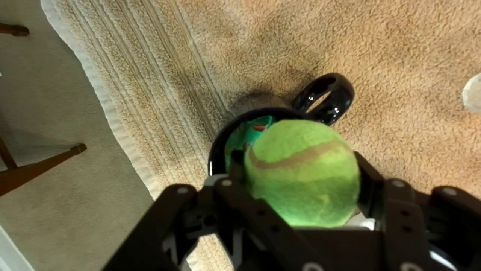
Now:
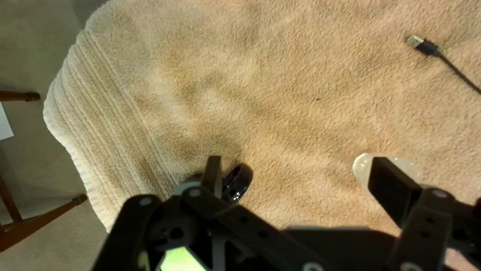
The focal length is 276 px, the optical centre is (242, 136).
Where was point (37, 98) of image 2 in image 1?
[26, 33]
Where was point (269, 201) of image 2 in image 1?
[348, 132]
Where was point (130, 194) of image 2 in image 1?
[163, 118]
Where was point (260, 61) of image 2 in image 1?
out of view
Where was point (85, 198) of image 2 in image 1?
[85, 148]
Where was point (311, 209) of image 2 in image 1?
[401, 145]
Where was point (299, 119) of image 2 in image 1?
[402, 20]
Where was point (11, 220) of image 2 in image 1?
[5, 168]
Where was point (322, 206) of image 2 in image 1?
[415, 142]
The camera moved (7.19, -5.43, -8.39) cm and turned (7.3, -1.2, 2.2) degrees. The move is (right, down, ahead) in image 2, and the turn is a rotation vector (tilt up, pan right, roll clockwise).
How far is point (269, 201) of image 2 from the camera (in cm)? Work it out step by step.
Match in image 1: (348, 132)
Lens distortion: small
Corrected for the turn = (348, 132) rotated by (-7.3, 1.2, -2.2) degrees = (356, 163)
Parallax in x = 356 - 269 = 87 px
Pixels from centre = 356 - 242 = 114 px
Depth = (focal length * move right - pixels from centre * move ahead) / parallax = (276 * 7.19 - 114 * (-8.39)) / 87 = (1984.44 - (-956.46)) / 87 = 2940.9 / 87 = 33.8 cm
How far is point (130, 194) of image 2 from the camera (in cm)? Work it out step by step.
Match in image 1: (163, 118)
Lens distortion: small
Corrected for the turn = (163, 118) rotated by (-7.3, 1.2, -2.2) degrees = (169, 156)
Parallax in x = 169 - 130 = 39 px
Pixels from centre = 169 - 242 = -73 px
Depth = (focal length * move right - pixels from centre * move ahead) / parallax = (276 * 7.19 - (-73) * (-8.39)) / 39 = (1984.44 - 612.47) / 39 = 1371.97 / 39 = 35.2 cm
